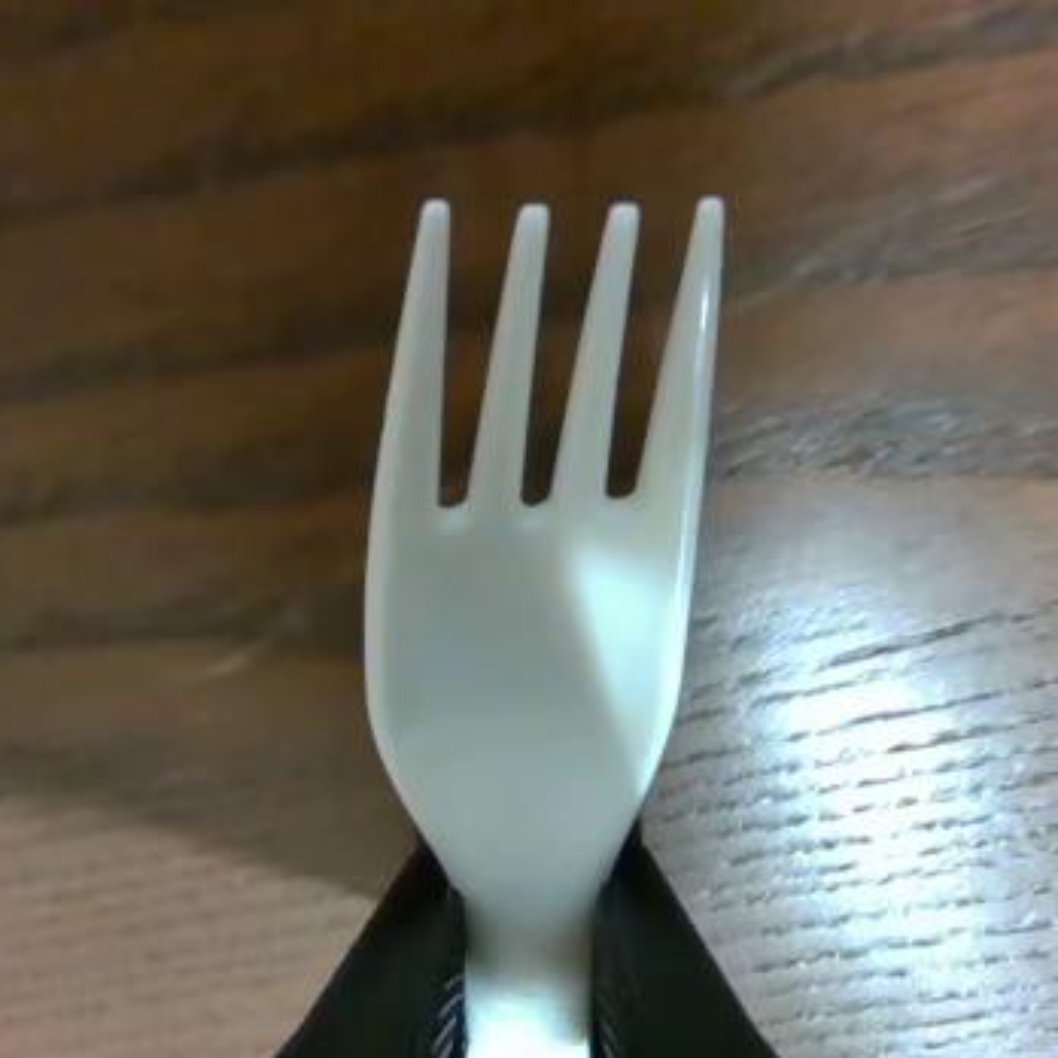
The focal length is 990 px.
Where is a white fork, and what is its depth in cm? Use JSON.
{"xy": [521, 594], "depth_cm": 8.2}
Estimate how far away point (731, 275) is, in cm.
7.2
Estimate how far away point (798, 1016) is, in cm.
10.6
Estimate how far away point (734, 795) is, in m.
0.093
